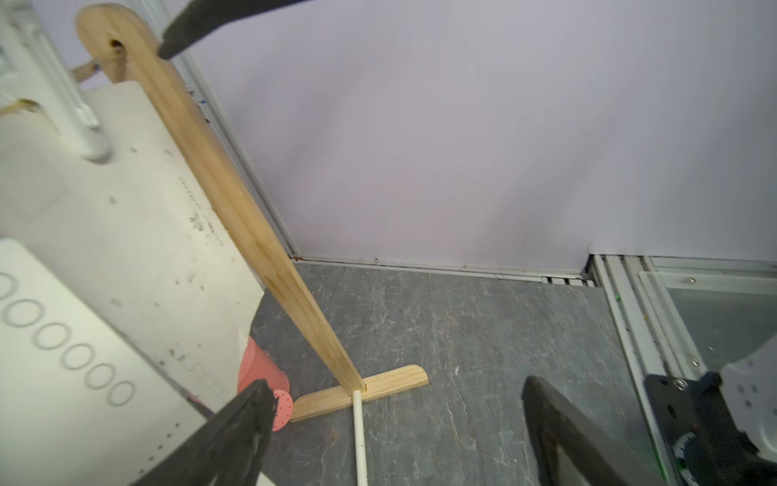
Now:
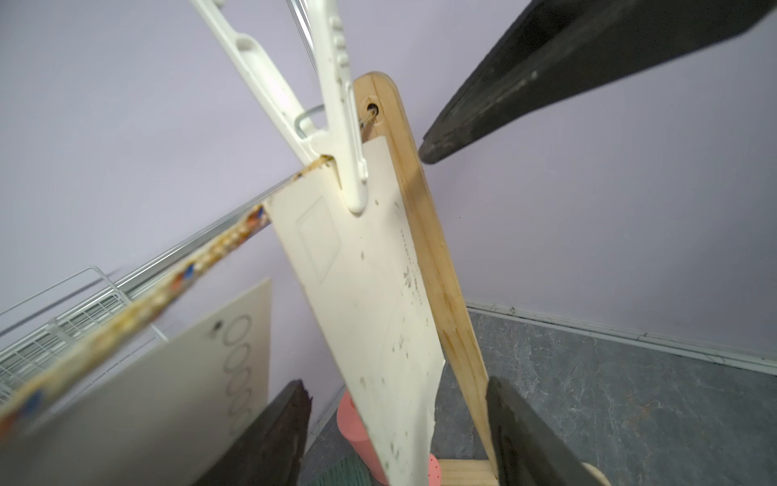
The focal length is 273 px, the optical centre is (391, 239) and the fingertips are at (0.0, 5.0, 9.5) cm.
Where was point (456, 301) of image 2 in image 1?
[269, 247]
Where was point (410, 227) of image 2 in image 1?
[196, 175]
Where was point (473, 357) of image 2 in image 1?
[299, 295]
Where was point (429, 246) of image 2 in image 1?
[227, 195]
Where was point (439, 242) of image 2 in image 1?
[237, 191]
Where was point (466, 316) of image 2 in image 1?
[283, 260]
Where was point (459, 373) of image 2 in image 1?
[291, 312]
